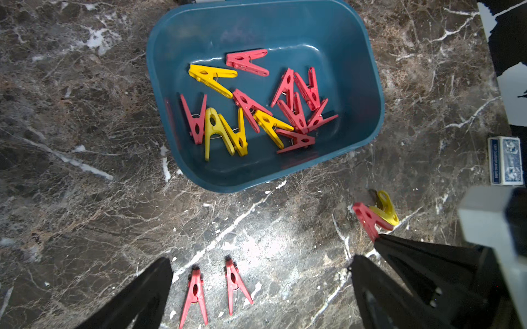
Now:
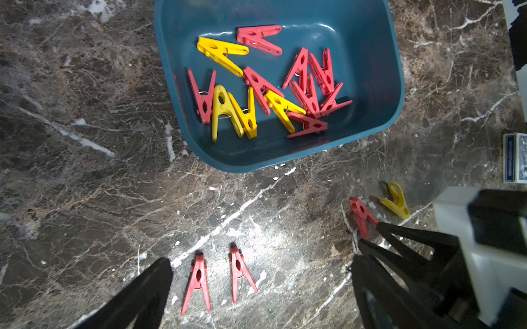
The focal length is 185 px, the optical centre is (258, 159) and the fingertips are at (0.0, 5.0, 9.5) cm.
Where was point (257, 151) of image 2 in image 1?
[248, 168]
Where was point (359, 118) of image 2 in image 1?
[345, 131]
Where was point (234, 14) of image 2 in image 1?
[222, 41]
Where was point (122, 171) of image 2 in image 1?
[120, 192]
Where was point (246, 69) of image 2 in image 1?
[235, 91]
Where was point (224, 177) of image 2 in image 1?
[217, 194]
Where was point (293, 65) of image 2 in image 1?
[279, 85]
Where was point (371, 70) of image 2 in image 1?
[353, 87]
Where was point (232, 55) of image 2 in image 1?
[222, 79]
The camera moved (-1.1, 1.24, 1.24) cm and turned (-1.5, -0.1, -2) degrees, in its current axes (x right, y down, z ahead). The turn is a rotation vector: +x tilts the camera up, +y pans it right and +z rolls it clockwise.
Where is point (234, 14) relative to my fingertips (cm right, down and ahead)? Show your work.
Match in image 1: (222, 41)
Lens distortion: small
Corrected for the turn = (222, 41) rotated by (1.5, 0.1, 2) degrees = (226, 33)
Parallax in y = 33 - 14 = 19 px
Pixels from centre = 33 - 159 = -126 px
Depth = (focal length * move down - pixels from centre * move ahead) / parallax = (185 * 1.24 - (-126) * 1.24) / 19 = (229.4 - (-156.24)) / 19 = 385.64 / 19 = 20.3 cm
Right of the camera: about -2.7 cm
Down from the camera: about -15.0 cm
Offset = (right, down, depth) - fingertips = (-2.7, -15.0, 20.3) - (0.0, 5.0, 9.5) = (-2.7, -20.0, 10.8) cm
Would closing now pinch that exact spot? no
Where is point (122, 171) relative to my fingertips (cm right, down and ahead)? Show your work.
Match in image 1: (120, 192)
Lens distortion: small
Corrected for the turn = (120, 192) rotated by (1.5, 0.1, 2) degrees = (120, 182)
Parallax in y = 182 - 171 = 11 px
Pixels from centre = 182 - 159 = 23 px
Depth = (focal length * move down - pixels from centre * move ahead) / parallax = (185 * 1.24 - 23 * 1.24) / 11 = (229.4 - 28.52) / 11 = 200.88 / 11 = 18.3 cm
Right of the camera = (x - centre x) * depth / focal length = (122 - 258) * 18.3 / 185 = -13.5 cm
Down from the camera = (y - centre y) * depth / focal length = (171 - 159) * 18.3 / 185 = 1.2 cm
Offset = (right, down, depth) - fingertips = (-13.5, 1.2, 18.3) - (0.0, 5.0, 9.5) = (-13.5, -3.8, 8.8) cm
Would closing now pinch that exact spot? no
